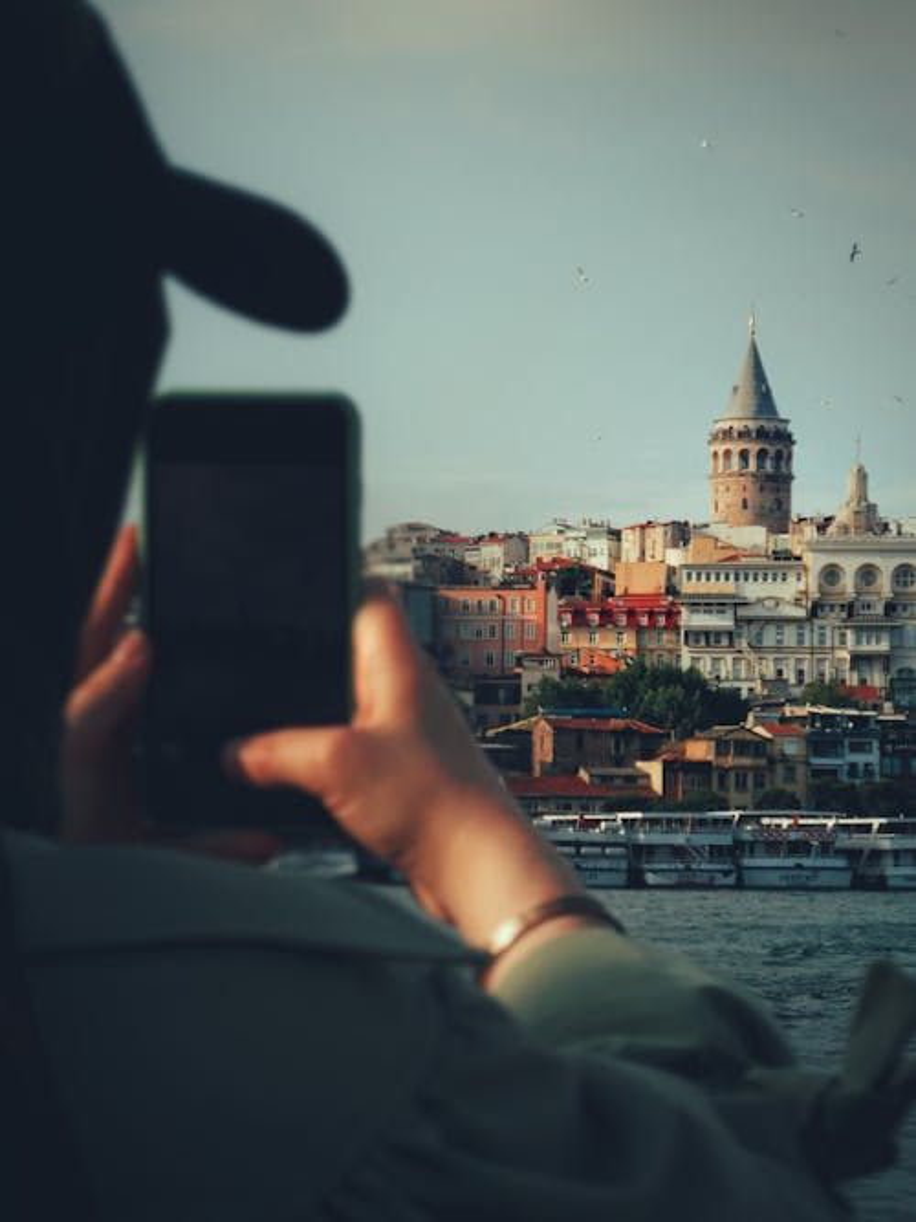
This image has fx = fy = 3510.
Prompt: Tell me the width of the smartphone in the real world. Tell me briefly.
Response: 0.08 meters, roughly.

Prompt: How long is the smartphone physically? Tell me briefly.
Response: 0.16 meters end to end.

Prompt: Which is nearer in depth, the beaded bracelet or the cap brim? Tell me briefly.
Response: The cap brim is closer to the camera.

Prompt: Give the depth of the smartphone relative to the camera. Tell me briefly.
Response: 1.32 meters or so.

